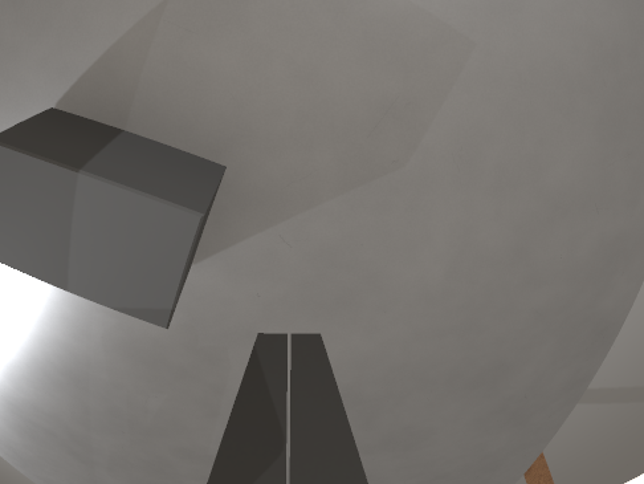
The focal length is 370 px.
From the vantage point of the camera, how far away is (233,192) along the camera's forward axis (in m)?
0.147

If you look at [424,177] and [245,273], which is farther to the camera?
[245,273]

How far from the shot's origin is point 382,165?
0.145 m

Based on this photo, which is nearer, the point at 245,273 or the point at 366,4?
the point at 366,4

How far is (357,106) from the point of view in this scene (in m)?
0.132

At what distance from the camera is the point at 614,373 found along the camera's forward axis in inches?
53.39

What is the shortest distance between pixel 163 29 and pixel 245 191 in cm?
7.1

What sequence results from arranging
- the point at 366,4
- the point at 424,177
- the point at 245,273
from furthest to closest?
the point at 245,273 → the point at 424,177 → the point at 366,4

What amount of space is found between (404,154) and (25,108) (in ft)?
0.523

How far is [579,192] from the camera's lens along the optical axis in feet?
0.506

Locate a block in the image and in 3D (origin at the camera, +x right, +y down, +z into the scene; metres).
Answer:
[98, 211], at (-0.068, -0.010, 0.101)

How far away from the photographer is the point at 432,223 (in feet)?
0.524

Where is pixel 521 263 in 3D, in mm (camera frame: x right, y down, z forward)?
(103, 9, 174)

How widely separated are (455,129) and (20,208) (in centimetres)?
16.2

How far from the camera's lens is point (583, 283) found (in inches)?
7.30

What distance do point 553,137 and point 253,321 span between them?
0.168m

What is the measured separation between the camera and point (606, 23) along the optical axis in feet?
0.364

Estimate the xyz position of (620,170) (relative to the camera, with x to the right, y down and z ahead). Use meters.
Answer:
(0.153, -0.039, 0.148)
